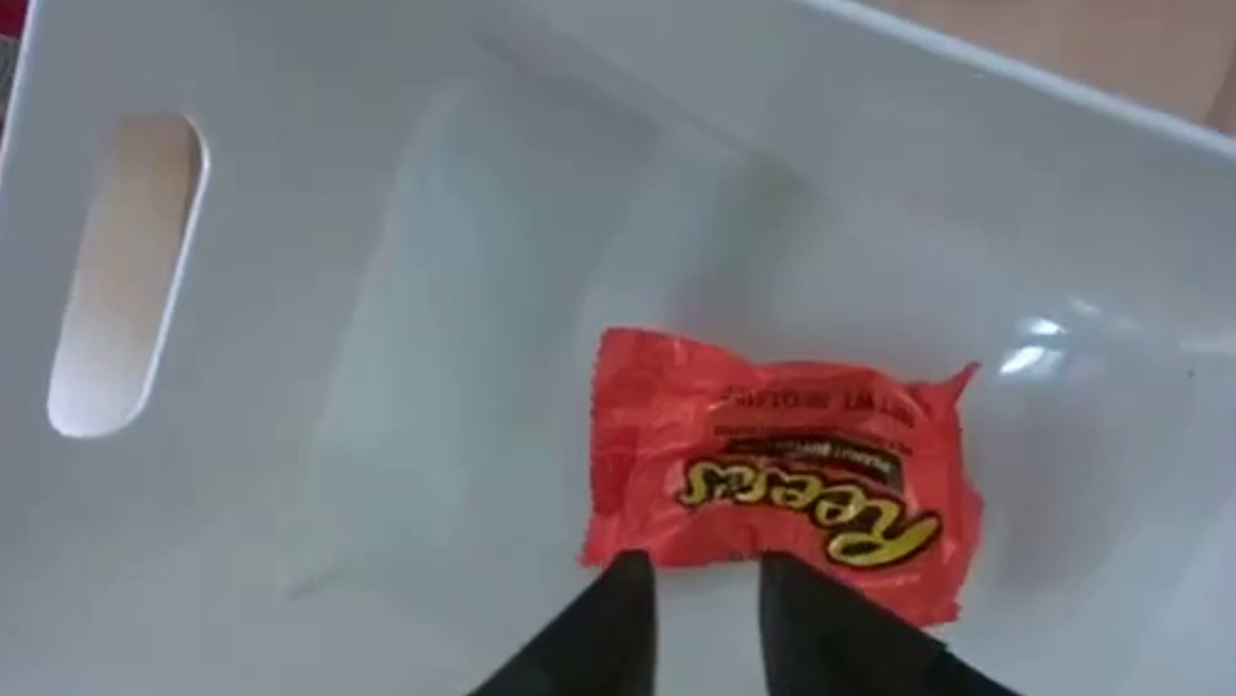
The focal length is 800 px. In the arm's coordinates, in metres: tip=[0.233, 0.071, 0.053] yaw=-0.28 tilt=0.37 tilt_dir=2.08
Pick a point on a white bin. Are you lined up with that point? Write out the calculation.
White bin: at (753, 170)
Where the gripper would land: (742, 538)
Error right in the image ≈ -0.002 m
Error up in the image ≈ 0.069 m
Image right, in the arm's axes = (cos(yaw), sin(yaw)) = (cos(-0.28), sin(-0.28)) = (0.961, -0.276)
Image up, in the arm's axes = (-sin(yaw), cos(yaw)) = (0.276, 0.961)
Move = error right · image right + error up · image up = -0.002 · (0.961, -0.276) + 0.069 · (0.276, 0.961) = (0.017, 0.067) m
Target = tip + move = (0.233, 0.071) + (0.017, 0.067) = (0.250, 0.138) m
Length of the move = √(0.017² + 0.067²) = 0.069 m
Lined up (within 0.02 m)? 0.069 ≥ 0.02, so no
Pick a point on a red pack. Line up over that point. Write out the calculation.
Red pack: at (794, 453)
Where the gripper would land: (742, 538)
Error right in the image ≈ 0.008 m
Error up in the image ≈ 0.015 m
Image right, in the arm's axes = (cos(yaw), sin(yaw)) = (cos(-0.28), sin(-0.28)) = (0.961, -0.276)
Image up, in the arm's axes = (-sin(yaw), cos(yaw)) = (0.276, 0.961)
Move = error right · image right + error up · image up = 0.008 · (0.961, -0.276) + 0.015 · (0.276, 0.961) = (0.012, 0.012) m
Target = tip + move = (0.233, 0.071) + (0.012, 0.012) = (0.245, 0.083) m
Length of the move = √(0.012² + 0.012²) = 0.017 m
Lined up to begin with (within 0.02 m)? 0.017 < 0.02, so yes
